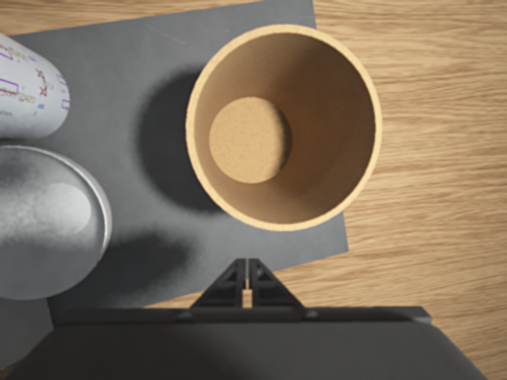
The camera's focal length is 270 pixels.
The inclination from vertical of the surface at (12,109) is 1°.
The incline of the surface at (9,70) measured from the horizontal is 89°.
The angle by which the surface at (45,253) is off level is 45°.
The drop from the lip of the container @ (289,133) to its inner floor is 14 centimetres.
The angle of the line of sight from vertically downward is 12°.
